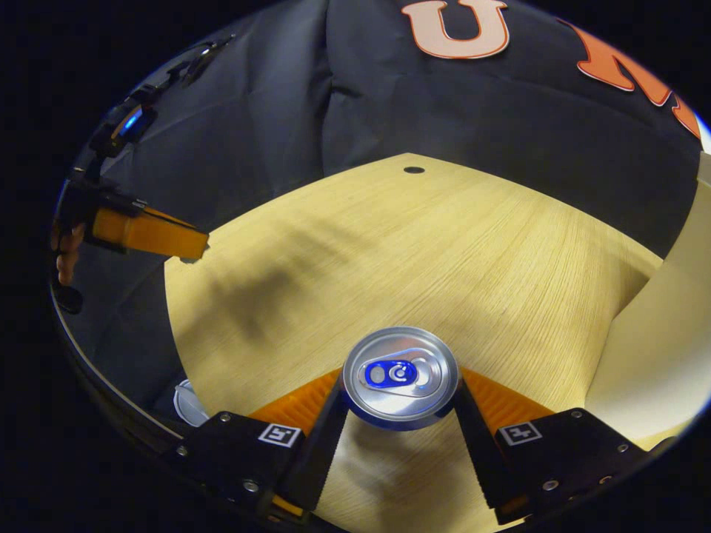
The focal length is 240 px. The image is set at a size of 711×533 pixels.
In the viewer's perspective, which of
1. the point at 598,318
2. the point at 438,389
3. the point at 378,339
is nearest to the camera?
the point at 438,389

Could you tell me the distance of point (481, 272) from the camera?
0.261 m

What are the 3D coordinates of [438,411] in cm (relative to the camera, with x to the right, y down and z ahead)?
(3.8, 8.4, 9.4)

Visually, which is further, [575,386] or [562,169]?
[562,169]

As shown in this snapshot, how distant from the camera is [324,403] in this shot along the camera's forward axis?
0.340ft

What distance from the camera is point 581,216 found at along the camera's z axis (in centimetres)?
31.3

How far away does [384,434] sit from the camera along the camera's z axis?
0.145 m

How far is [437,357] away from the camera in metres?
0.116

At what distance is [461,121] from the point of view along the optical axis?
0.438 meters

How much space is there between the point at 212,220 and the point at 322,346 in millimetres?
759

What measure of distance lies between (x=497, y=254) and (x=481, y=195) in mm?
203

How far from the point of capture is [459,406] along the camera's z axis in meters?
0.098

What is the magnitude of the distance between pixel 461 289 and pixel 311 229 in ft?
0.835

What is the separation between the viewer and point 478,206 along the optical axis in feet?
1.236

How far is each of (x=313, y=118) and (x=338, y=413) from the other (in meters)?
0.720

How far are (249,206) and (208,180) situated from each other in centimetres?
19.6

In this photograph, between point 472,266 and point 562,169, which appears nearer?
point 472,266

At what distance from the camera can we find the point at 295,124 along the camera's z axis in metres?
0.557

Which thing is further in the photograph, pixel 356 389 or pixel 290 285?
pixel 290 285

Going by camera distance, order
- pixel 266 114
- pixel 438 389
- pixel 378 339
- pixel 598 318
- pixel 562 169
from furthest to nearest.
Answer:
pixel 266 114 → pixel 562 169 → pixel 598 318 → pixel 378 339 → pixel 438 389

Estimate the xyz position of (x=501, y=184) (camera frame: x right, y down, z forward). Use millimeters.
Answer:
(326, -221, 439)

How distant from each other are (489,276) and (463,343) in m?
0.109

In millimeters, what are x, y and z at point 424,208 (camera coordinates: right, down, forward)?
(117, -116, 389)
